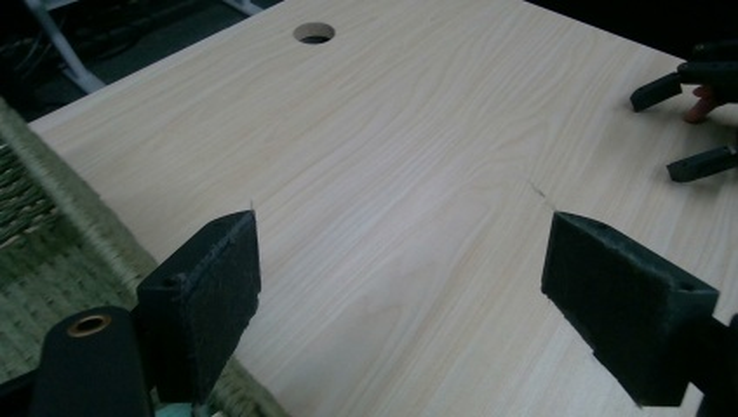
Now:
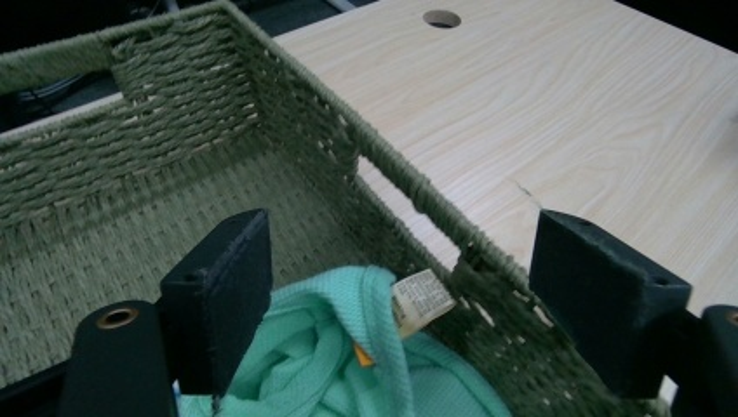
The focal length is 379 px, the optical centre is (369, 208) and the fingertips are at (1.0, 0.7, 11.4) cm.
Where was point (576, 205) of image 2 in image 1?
[459, 238]
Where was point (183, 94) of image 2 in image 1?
out of view
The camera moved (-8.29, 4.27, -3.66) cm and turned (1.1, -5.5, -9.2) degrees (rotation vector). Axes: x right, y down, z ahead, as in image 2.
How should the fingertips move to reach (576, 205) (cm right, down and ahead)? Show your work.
Same point in image 1: (459, 238)
Lens distortion: small
With the camera's turn undone = (459, 238) rotated by (-1.1, 5.5, 9.2) degrees = (492, 264)
Shift in x = 492 - 576 = -84 px
Pixels from centre = 492 - 369 = 123 px
Depth = (focal length * move right - pixels from centre * move ahead) / shift = (379 * (-8.29) - 123 * (-3.66)) / (-84) = (-3141.91 - (-450.18)) / (-84) = -2691.73 / (-84) = 32.0 cm
Right of the camera: about 17.7 cm
Down from the camera: about -0.3 cm
From the fingertips = (right, down, depth) - fingertips = (17.7, -0.3, 32.0) - (1.0, 0.7, 11.4) = (16.7, -1.0, 20.6) cm
Between the fingers? no
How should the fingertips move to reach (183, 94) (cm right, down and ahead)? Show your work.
Same point in image 1: out of view, so can't triangulate
Depth: about 28.3 cm
Right of the camera = (x - centre x) * depth / focal length = (183 - 369) * 28.3 / 379 = -13.9 cm
Down from the camera = (y - centre y) * depth / focal length = (94 - 208) * 28.3 / 379 = -8.5 cm
From the fingertips = (right, down, depth) - fingertips = (-13.9, -8.5, 28.3) - (1.0, 0.7, 11.4) = (-14.9, -9.2, 16.9) cm
Between the fingers? no
